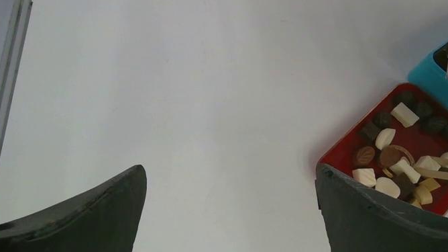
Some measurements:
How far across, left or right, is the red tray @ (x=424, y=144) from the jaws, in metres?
For the red tray @ (x=424, y=144): 0.297 metres to the right.

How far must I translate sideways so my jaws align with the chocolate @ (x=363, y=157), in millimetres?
188 millimetres to the right to line up with the chocolate @ (x=363, y=157).

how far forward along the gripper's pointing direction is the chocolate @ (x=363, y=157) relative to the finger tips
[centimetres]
Approximately 15.6 centimetres.

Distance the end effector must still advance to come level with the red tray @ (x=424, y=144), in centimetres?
Looks like 18.8 centimetres.

